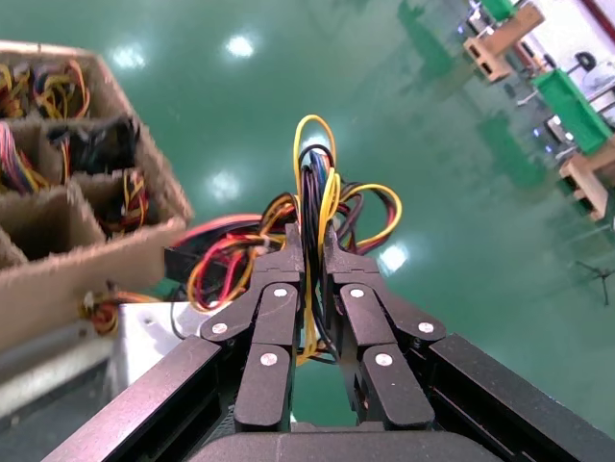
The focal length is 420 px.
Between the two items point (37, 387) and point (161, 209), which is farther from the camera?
point (161, 209)

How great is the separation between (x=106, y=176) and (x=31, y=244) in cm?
12.1

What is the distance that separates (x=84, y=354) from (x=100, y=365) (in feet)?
0.082

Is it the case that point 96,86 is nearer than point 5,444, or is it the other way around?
point 5,444

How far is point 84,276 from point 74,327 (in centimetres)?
10.5

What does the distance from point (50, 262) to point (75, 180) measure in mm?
114

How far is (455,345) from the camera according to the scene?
0.097 metres

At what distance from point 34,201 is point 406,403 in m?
0.458

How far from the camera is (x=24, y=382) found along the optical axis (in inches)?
15.86

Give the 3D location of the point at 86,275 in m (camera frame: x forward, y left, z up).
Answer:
(0.418, 0.229, -0.046)

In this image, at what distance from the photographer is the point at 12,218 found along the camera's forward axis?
1.378 feet

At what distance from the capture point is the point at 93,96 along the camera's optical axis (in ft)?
1.688

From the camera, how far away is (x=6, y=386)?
0.392 meters

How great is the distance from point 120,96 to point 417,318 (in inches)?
20.31

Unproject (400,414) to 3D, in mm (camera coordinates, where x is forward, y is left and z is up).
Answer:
(76, -17, -33)

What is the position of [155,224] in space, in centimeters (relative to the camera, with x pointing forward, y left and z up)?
(50.7, 18.8, 0.8)

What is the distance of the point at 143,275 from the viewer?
1.635 feet

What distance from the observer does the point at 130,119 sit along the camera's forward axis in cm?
49.7

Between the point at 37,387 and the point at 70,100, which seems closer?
the point at 37,387

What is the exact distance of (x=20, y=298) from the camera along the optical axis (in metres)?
0.375

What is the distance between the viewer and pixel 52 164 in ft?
1.462
